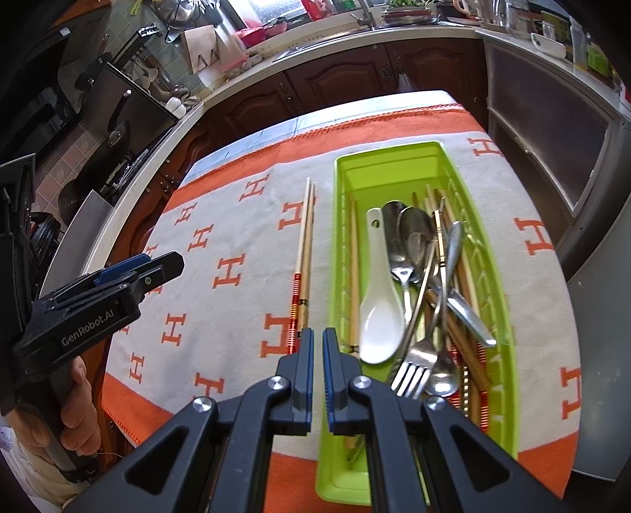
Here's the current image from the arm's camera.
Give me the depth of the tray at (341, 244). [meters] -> 0.195 m
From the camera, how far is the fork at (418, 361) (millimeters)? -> 146 mm
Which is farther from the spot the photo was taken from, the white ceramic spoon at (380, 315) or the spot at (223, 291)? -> The spot at (223, 291)
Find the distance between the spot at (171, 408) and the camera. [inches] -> 8.5 in
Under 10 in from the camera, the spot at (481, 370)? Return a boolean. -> True
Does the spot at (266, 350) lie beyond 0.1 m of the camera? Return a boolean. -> True
